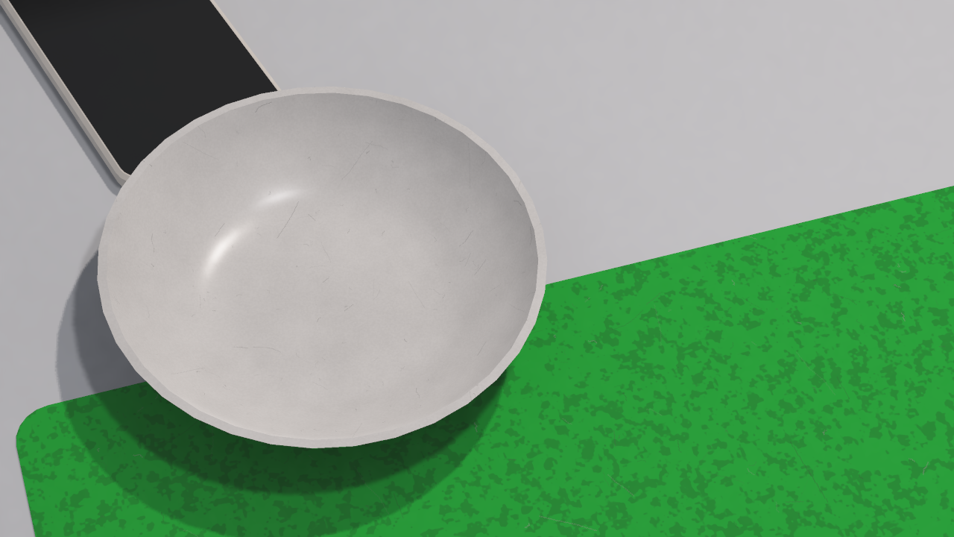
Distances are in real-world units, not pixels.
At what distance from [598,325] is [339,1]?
179 millimetres

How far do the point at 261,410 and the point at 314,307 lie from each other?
4.8cm

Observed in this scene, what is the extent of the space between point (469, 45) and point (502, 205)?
0.333 ft

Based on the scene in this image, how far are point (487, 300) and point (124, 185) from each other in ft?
0.422

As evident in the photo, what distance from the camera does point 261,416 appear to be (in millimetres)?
592

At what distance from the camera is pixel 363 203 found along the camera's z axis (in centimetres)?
65.3

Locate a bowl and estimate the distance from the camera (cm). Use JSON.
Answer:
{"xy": [322, 267], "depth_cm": 63.8}

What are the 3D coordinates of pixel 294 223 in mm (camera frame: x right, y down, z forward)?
(-65, -16, 649)

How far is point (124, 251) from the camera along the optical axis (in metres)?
0.612

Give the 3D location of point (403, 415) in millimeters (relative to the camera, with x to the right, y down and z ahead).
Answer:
(-24, 47, 590)

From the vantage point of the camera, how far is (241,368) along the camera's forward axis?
61.2 cm

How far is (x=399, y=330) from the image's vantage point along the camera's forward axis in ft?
2.047

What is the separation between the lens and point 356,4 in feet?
2.359

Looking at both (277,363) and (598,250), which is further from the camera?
(598,250)

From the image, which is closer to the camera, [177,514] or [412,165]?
[177,514]

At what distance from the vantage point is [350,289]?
633 mm

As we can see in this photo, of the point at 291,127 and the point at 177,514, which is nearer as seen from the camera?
the point at 177,514

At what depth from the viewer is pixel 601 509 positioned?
0.592 meters
